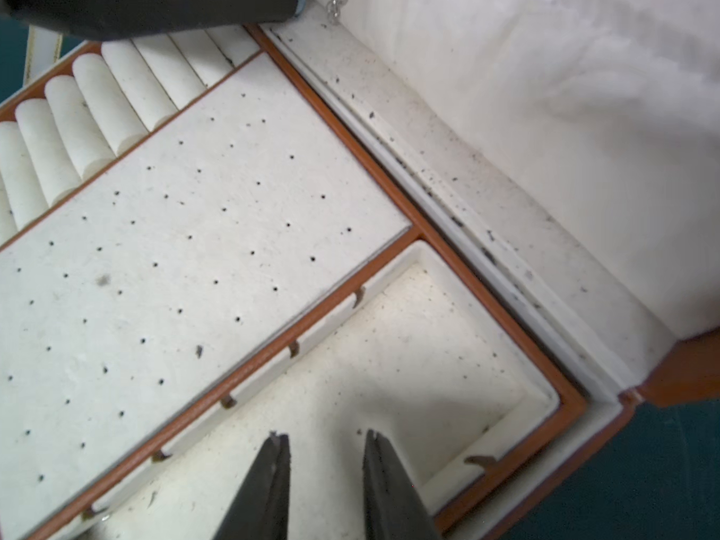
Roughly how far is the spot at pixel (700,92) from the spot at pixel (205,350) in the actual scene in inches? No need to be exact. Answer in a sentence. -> The actual distance between the spot at pixel (700,92) and the spot at pixel (205,350) is close to 5 inches.
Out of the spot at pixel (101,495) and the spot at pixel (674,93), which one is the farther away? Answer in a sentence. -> Out of the spot at pixel (101,495) and the spot at pixel (674,93), the one further from the camera is the spot at pixel (101,495).
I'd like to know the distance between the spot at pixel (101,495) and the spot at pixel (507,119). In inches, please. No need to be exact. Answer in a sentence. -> Measured in 3D, the distance from the spot at pixel (101,495) to the spot at pixel (507,119) is 6 inches.
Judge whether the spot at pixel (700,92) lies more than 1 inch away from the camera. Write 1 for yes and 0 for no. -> 1
